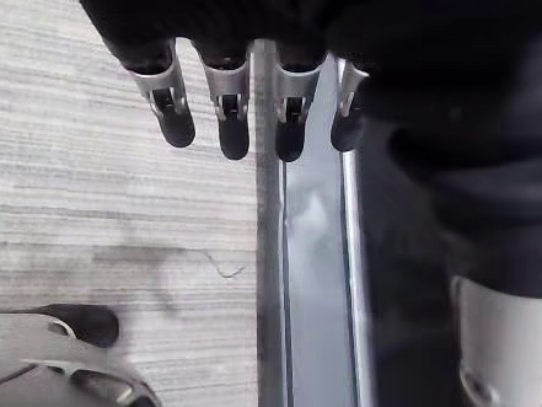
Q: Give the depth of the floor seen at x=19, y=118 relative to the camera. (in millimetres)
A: 600 millimetres
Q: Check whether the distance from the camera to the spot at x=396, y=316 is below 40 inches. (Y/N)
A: Y
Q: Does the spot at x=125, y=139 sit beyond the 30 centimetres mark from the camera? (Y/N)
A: Y
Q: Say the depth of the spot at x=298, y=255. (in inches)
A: 21.6 inches
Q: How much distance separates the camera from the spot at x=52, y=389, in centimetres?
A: 18.2 centimetres
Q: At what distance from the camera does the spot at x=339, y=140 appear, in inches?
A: 7.0 inches
